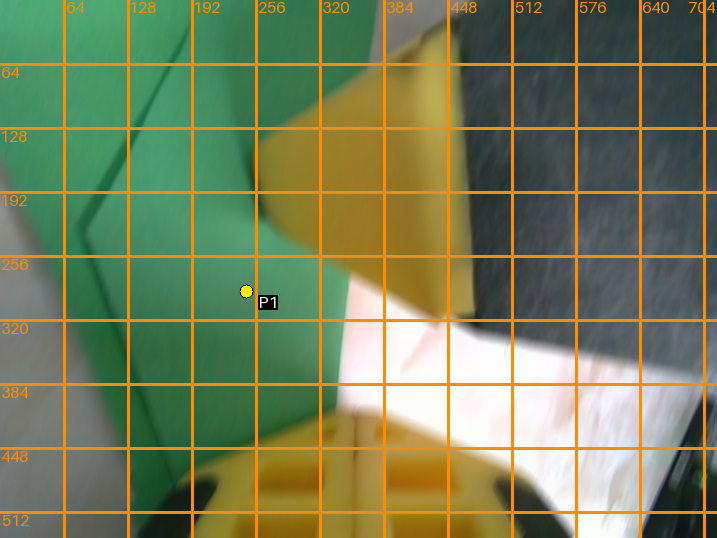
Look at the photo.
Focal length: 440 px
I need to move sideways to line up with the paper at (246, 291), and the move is 2 cm to the left.
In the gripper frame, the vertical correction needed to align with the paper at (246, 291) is 4 cm up.
